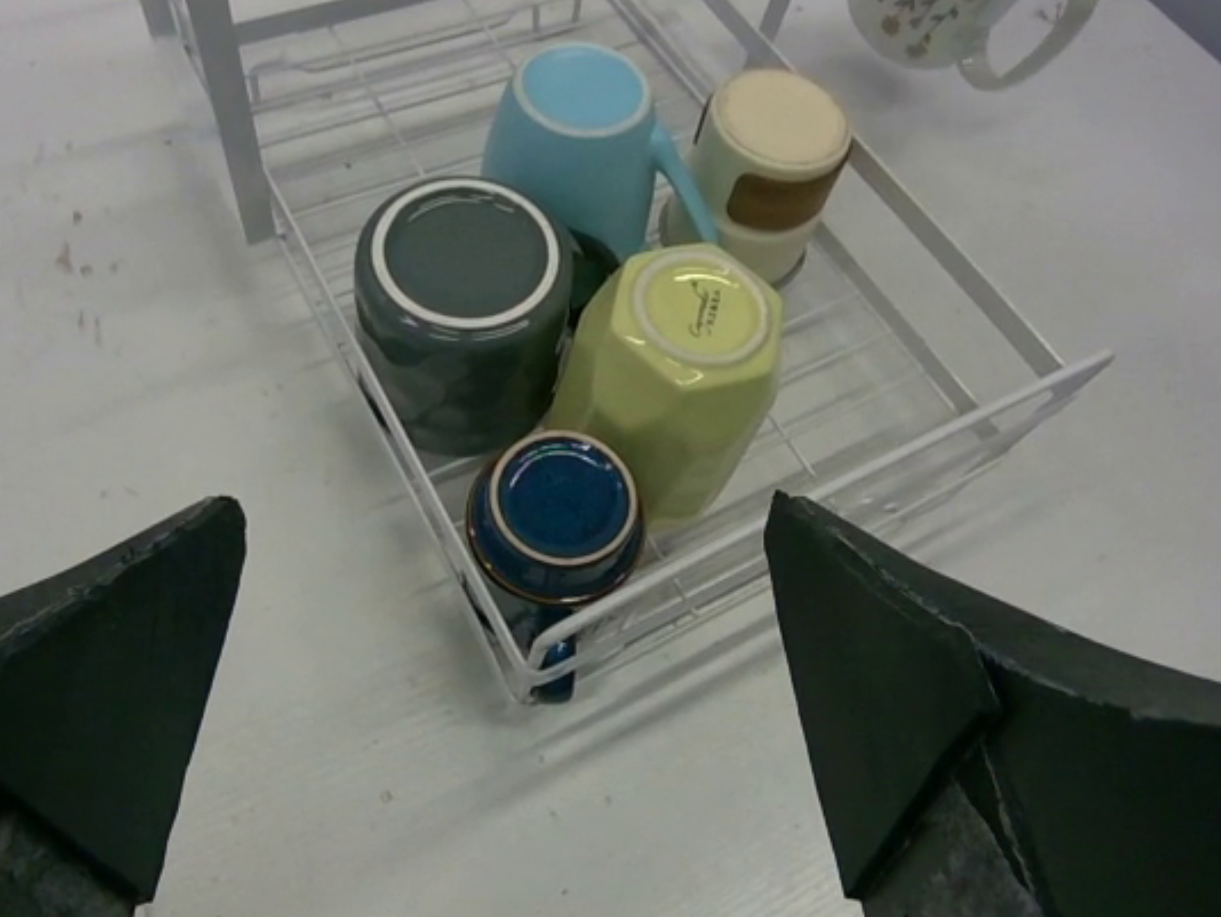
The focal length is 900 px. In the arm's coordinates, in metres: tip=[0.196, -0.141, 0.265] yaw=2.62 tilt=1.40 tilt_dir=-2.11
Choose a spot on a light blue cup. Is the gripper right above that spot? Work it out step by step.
Light blue cup: at (581, 142)
Spot straight below the gripper: (466, 802)
Error right in the picture ~ 0.034 m
Error up in the picture ~ 0.217 m
Picture right, in the arm's axes = (cos(yaw), sin(yaw)) = (cos(2.62), sin(2.62)) = (-0.867, 0.498)
Picture up, in the arm's axes = (-sin(yaw), cos(yaw)) = (-0.498, -0.867)
Move = error right * picture right + error up * picture up = 0.034 * (-0.867, 0.498) + 0.217 * (-0.498, -0.867) = (-0.138, -0.171) m
Goal = tip + move = (0.196, -0.141) + (-0.138, -0.171) = (0.058, -0.312) m
Length of the move = sqrt((-0.138)**2 + (-0.171)**2) = 0.220 m
Lined up (within 0.02 m)? 0.220 >= 0.02, so no
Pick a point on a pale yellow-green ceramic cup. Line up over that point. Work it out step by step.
Pale yellow-green ceramic cup: at (677, 346)
Spot straight below the gripper: (466, 802)
Error right in the picture ~ 0.062 m
Error up in the picture ~ 0.116 m
Picture right, in the arm's axes = (cos(yaw), sin(yaw)) = (cos(2.62), sin(2.62)) = (-0.867, 0.498)
Picture up, in the arm's axes = (-sin(yaw), cos(yaw)) = (-0.498, -0.867)
Move = error right * picture right + error up * picture up = 0.062 * (-0.867, 0.498) + 0.116 * (-0.498, -0.867) = (-0.112, -0.070) m
Goal = tip + move = (0.196, -0.141) + (-0.112, -0.070) = (0.084, -0.211) m
Length of the move = sqrt((-0.112)**2 + (-0.070)**2) = 0.132 m
Lined up to begin with (within 0.02 m)? 0.132 >= 0.02, so no
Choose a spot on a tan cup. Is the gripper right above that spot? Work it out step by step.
Tan cup: at (773, 140)
Spot straight below the gripper: (466, 802)
Error right in the picture ~ 0.120 m
Error up in the picture ~ 0.243 m
Picture right, in the arm's axes = (cos(yaw), sin(yaw)) = (cos(2.62), sin(2.62)) = (-0.867, 0.498)
Picture up, in the arm's axes = (-sin(yaw), cos(yaw)) = (-0.498, -0.867)
Move = error right * picture right + error up * picture up = 0.120 * (-0.867, 0.498) + 0.243 * (-0.498, -0.867) = (-0.225, -0.151) m
Goal = tip + move = (0.196, -0.141) + (-0.225, -0.151) = (-0.029, -0.292) m
Length of the move = sqrt((-0.225)**2 + (-0.151)**2) = 0.271 m
Lined up (within 0.02 m)? 0.271 >= 0.02, so no
